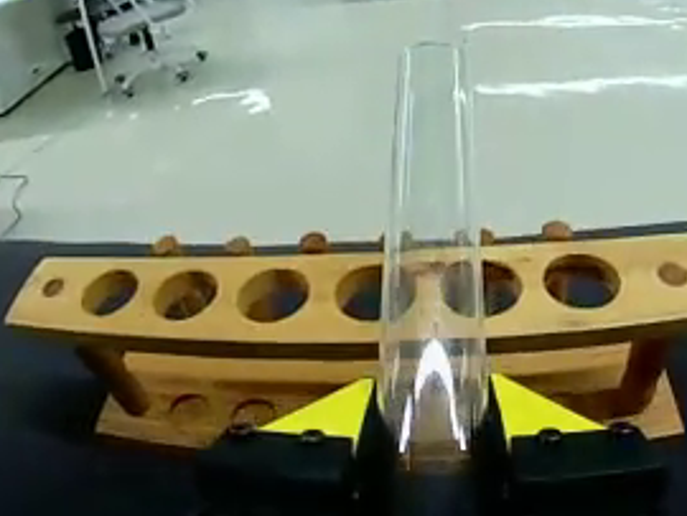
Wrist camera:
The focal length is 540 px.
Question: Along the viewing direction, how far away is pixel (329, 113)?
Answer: 2.22 m

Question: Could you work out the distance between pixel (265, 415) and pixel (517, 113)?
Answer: 2.03 m

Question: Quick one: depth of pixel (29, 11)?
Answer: 3.02 m

